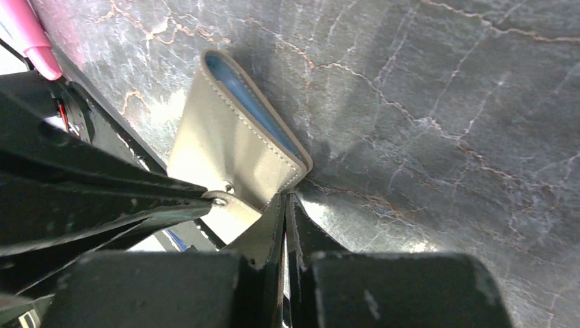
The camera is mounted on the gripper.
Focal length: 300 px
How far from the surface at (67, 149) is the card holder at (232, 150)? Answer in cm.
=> Approx. 7.1 cm
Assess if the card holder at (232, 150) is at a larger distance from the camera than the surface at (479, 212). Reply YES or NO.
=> YES
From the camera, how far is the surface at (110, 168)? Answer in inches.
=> Approx. 4.1 in
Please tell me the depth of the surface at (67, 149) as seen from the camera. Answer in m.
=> Approx. 0.092 m
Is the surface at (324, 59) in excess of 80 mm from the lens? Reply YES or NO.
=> YES
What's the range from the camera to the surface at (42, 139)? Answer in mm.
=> Approx. 86 mm
